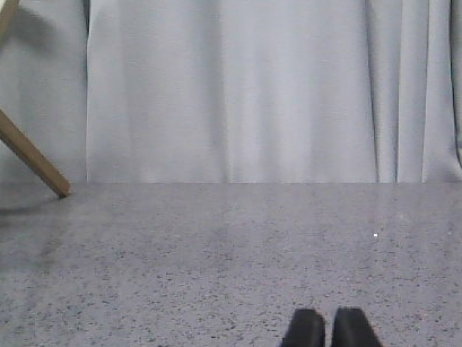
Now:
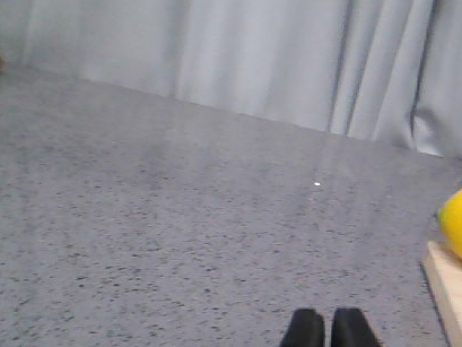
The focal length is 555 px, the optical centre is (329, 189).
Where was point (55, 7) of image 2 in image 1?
[108, 124]
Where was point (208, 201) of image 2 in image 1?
[273, 272]
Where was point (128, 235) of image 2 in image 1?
[204, 319]
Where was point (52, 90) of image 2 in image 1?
[117, 200]
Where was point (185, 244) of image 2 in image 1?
[258, 318]
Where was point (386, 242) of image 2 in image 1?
[455, 278]
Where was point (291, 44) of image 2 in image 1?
[325, 108]
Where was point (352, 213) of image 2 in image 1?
[415, 256]
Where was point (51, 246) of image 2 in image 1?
[136, 343]
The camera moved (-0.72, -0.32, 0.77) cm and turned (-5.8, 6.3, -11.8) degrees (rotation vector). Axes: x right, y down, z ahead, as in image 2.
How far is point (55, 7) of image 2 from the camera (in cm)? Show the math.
Match in image 1: (108, 124)
Lens distortion: small
Corrected for the turn = (108, 124) rotated by (5.8, -6.3, 11.8) degrees = (54, 8)
Shift in x = 54 - 55 = -1 px, too small to triangulate
Depth by eye ~ 63.3 cm
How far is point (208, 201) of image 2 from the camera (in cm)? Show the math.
Match in image 1: (273, 272)
Lens distortion: small
Corrected for the turn = (273, 272) rotated by (5.8, -6.3, 11.8) degrees = (201, 197)
Shift in x = 201 - 208 = -7 px, too small to triangulate
Depth by eye ~ 43.0 cm
